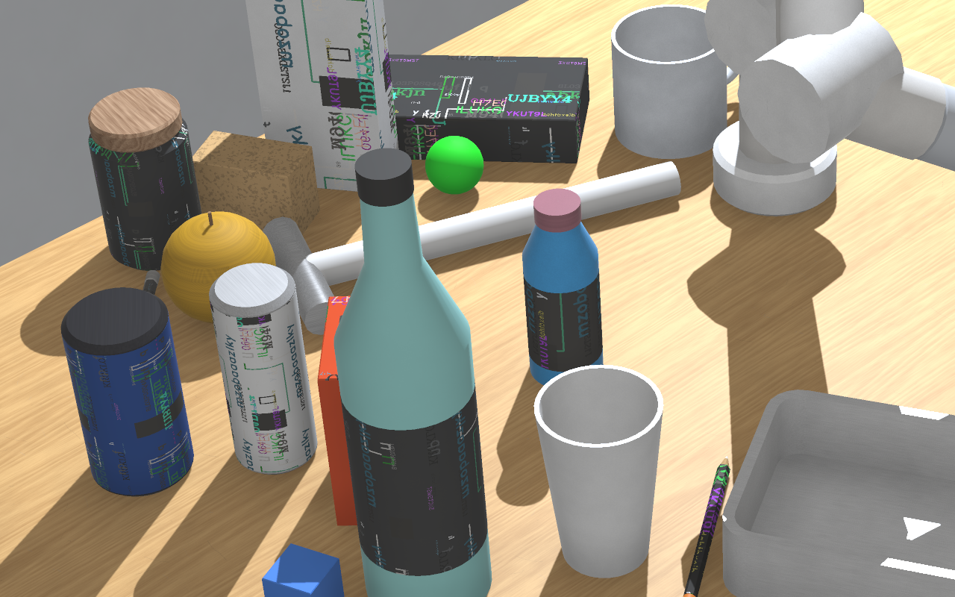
### Please compare the can located at 263,368 and the ball located at 454,165 and say which is nearer to the camera.
can

### The ball located at 454,165 from the jar located at 142,173, distance, in m? Digits only.
0.23

### The jar located at 142,173 — depth, in m? Digits only.
1.67

